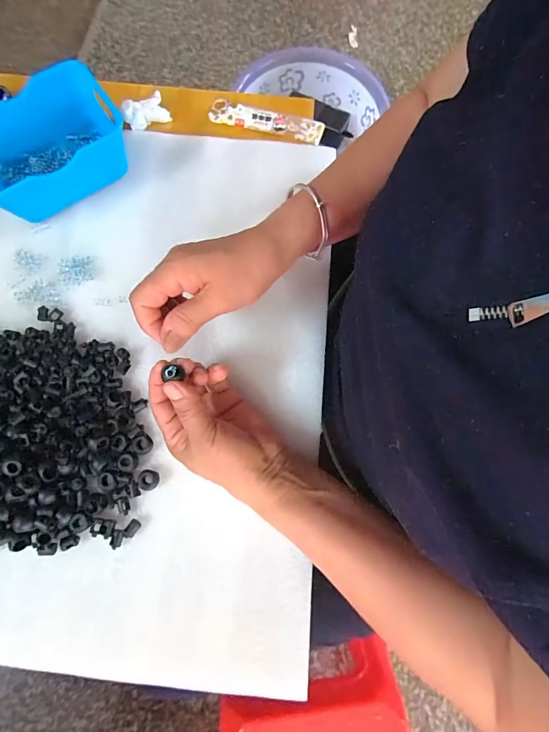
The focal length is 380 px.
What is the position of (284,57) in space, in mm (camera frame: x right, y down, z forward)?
(16, -575, 658)

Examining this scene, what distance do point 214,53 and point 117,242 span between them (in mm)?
1012

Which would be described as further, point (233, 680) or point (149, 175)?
point (149, 175)

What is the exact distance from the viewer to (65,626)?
0.31m

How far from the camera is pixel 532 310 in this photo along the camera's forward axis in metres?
0.16

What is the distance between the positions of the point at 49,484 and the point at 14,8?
1.51 metres

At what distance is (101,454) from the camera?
1.081ft

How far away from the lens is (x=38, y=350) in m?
0.35

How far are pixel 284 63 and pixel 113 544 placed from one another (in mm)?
812

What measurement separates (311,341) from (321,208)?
0.425 feet

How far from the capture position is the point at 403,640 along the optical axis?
0.923ft

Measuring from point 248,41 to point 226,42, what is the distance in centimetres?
6.4

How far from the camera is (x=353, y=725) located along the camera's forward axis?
53.0 centimetres

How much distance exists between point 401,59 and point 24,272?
122.0 cm

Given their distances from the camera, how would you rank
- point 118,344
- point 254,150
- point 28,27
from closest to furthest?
point 118,344 < point 254,150 < point 28,27

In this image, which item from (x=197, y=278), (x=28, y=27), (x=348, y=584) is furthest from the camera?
(x=28, y=27)

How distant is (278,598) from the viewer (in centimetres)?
32.5

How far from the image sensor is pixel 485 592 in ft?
0.52

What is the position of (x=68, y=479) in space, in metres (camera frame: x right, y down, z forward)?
(-0.177, 0.095, 0.323)

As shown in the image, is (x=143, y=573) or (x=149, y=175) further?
(x=149, y=175)

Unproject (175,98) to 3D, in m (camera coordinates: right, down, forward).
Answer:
(-0.118, -0.318, 0.418)

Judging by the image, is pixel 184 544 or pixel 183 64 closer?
pixel 184 544

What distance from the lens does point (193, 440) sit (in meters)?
0.29
